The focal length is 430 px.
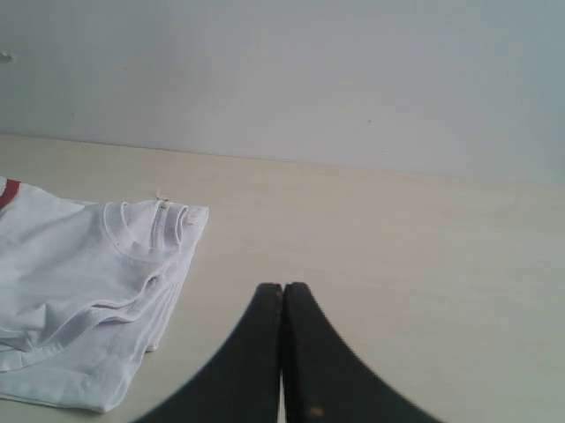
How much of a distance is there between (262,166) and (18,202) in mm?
307

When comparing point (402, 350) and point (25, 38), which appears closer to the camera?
point (402, 350)

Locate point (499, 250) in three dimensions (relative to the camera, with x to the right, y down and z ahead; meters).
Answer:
(0.244, 0.061, 0.490)

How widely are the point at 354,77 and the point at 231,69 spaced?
162 millimetres

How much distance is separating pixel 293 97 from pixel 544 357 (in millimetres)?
408

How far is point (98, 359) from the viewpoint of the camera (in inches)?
12.76

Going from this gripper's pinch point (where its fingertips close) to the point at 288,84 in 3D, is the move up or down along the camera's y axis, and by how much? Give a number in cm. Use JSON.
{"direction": "up", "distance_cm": 18.3}

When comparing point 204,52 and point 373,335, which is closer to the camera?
point 373,335

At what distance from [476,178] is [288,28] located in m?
0.348

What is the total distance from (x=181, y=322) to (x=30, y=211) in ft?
0.705

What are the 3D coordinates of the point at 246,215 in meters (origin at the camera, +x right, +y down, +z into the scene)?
(-0.041, 0.023, 0.514)

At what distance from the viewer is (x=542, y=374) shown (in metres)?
0.348

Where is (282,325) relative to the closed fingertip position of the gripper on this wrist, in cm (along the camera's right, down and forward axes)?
(0.1, -0.4, -2.5)

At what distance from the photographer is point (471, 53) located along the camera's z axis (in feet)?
1.786

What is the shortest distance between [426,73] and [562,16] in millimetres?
158

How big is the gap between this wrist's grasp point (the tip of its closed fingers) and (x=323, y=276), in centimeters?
31.6

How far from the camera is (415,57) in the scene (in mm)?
552

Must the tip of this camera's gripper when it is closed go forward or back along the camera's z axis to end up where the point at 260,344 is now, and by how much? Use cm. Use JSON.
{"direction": "back", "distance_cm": 3.6}

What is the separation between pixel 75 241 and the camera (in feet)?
1.425

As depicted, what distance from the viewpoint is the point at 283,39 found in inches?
21.75

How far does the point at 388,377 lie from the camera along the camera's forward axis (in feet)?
1.096

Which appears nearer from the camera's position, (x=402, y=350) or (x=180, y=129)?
(x=402, y=350)

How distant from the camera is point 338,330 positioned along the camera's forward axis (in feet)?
1.215

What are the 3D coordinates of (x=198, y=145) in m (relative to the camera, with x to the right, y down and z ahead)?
(-0.123, -0.075, 0.643)

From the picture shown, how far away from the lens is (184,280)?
1.342ft
